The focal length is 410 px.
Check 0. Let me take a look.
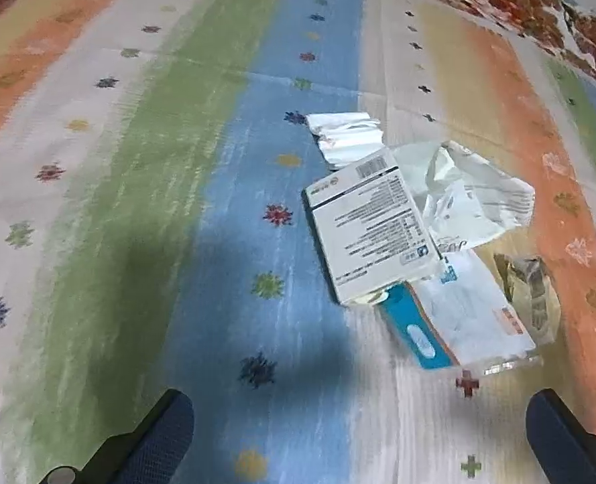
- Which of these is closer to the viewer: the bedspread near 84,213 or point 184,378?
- Point 184,378
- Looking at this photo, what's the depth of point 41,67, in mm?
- 354 millimetres
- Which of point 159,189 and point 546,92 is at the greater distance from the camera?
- Point 546,92
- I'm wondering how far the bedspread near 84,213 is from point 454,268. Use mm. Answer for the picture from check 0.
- 284 millimetres
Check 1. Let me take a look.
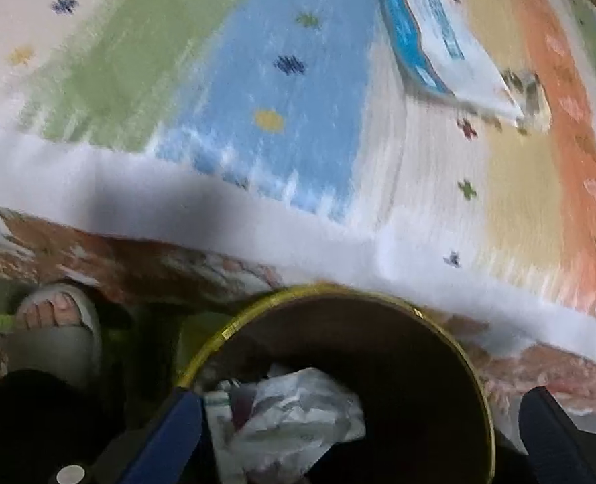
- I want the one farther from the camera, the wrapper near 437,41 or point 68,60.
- The wrapper near 437,41
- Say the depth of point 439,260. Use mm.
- 265 millimetres
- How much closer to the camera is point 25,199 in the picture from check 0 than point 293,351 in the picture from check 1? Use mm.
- 136 millimetres
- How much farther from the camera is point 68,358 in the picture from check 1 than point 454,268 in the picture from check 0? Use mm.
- 83 millimetres
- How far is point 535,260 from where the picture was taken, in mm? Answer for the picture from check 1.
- 281 millimetres
